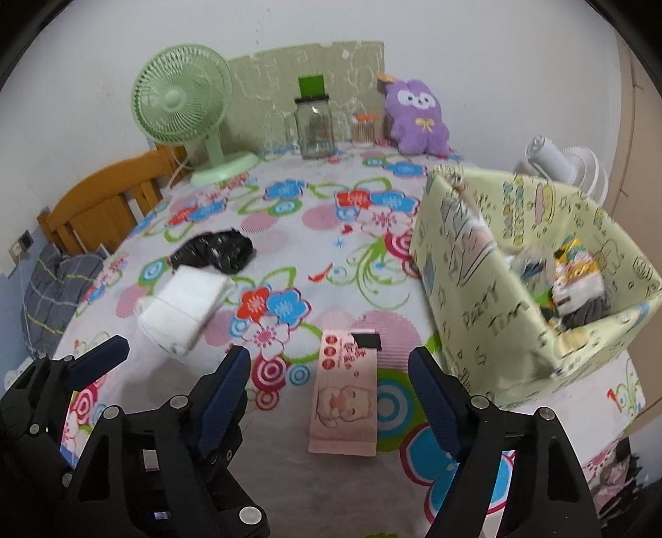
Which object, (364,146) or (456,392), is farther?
(364,146)

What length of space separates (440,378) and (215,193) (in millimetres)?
478

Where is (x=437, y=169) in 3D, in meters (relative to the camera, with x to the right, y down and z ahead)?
(0.077, -0.082, 0.157)

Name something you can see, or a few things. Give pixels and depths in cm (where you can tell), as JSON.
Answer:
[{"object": "glass jar", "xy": [316, 128]}, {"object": "pale yellow box", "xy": [475, 298], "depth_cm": 10.8}, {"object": "crumpled black bag", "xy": [215, 250], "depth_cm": 24.3}, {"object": "folded white cloth", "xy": [186, 314], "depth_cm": 19.5}, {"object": "pink packet", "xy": [345, 397], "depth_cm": 14.5}, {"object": "green fan", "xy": [194, 123], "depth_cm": 35.3}]

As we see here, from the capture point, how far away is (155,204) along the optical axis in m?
0.638

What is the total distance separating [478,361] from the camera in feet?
0.346

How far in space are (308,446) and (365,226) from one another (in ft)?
0.766

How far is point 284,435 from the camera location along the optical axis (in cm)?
13.9

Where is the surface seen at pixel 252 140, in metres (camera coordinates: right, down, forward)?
(-0.203, -0.376, 0.575)

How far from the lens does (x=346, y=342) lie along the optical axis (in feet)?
0.585

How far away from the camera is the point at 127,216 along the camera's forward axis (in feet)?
2.153

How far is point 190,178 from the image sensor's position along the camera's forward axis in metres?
0.506

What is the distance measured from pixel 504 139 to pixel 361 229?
26.33 inches

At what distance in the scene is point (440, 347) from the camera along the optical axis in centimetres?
17.2

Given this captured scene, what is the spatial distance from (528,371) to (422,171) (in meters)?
0.417

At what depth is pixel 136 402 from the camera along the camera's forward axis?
0.152 metres

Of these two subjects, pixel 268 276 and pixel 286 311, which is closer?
pixel 286 311

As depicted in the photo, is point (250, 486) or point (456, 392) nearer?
point (456, 392)
